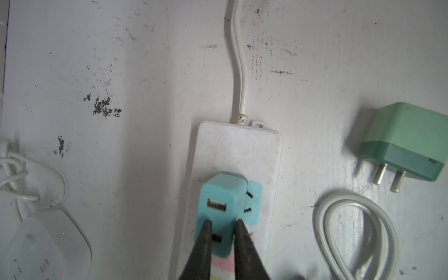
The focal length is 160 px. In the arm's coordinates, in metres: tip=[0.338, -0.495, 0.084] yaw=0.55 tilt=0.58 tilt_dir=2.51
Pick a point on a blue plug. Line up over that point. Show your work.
Blue plug: pixel (223, 194)
Spot straight below the gripper: (221, 227)
Gap right in the picture ≈ 0.001 m
Gap up in the picture ≈ 0.018 m
Picture right, in the arm's axes = (cos(yaw), sin(yaw)) = (cos(0.55), sin(0.55)) = (0.853, 0.523)
Picture up, in the arm's axes = (-sin(yaw), cos(yaw)) = (-0.523, 0.853)
Move = gap right * picture right + gap up * picture up = 0.001 * (0.853, 0.523) + 0.018 * (-0.523, 0.853) = (-0.009, 0.016) m
New position = tip + move = (0.338, -0.495) + (-0.009, 0.016) = (0.329, -0.479) m
Length of the move = sqrt((-0.009)^2 + 0.016^2) = 0.018 m
Lined up before the move (within 0.02 m)? 0.018 < 0.02, so yes
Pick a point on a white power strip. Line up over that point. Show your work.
White power strip: pixel (239, 150)
Spot straight below the gripper: (221, 227)
Gap right in the picture ≈ 0.005 m
Gap up in the picture ≈ 0.043 m
Picture right, in the arm's axes = (cos(yaw), sin(yaw)) = (cos(0.55), sin(0.55)) = (0.853, 0.523)
Picture up, in the arm's axes = (-sin(yaw), cos(yaw)) = (-0.523, 0.853)
Move = gap right * picture right + gap up * picture up = 0.005 * (0.853, 0.523) + 0.043 * (-0.523, 0.853) = (-0.018, 0.039) m
New position = tip + move = (0.338, -0.495) + (-0.018, 0.039) = (0.320, -0.456) m
Length of the move = sqrt((-0.018)^2 + 0.039^2) = 0.043 m
Lined up before the move (within 0.02 m)? 0.043 >= 0.02, so no
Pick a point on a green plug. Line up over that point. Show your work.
Green plug: pixel (402, 143)
Spot straight below the gripper: (221, 227)
Gap right in the picture ≈ 0.125 m
Gap up in the picture ≈ 0.048 m
Picture right, in the arm's axes = (cos(yaw), sin(yaw)) = (cos(0.55), sin(0.55)) = (0.853, 0.523)
Picture up, in the arm's axes = (-sin(yaw), cos(yaw)) = (-0.523, 0.853)
Move = gap right * picture right + gap up * picture up = 0.125 * (0.853, 0.523) + 0.048 * (-0.523, 0.853) = (0.082, 0.106) m
New position = tip + move = (0.338, -0.495) + (0.082, 0.106) = (0.420, -0.389) m
Length of the move = sqrt(0.082^2 + 0.106^2) = 0.134 m
Lined up before the move (within 0.02 m)? 0.134 >= 0.02, so no
